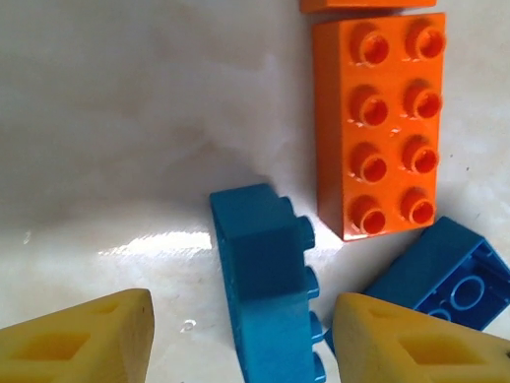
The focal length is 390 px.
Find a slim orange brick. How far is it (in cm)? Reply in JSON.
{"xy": [378, 66], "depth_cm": 9.9}
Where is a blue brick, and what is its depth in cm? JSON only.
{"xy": [450, 278], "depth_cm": 13.0}
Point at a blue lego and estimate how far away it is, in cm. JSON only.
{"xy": [271, 286], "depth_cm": 9.8}
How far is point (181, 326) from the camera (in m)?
0.134
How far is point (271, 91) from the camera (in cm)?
11.8
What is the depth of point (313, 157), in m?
0.127
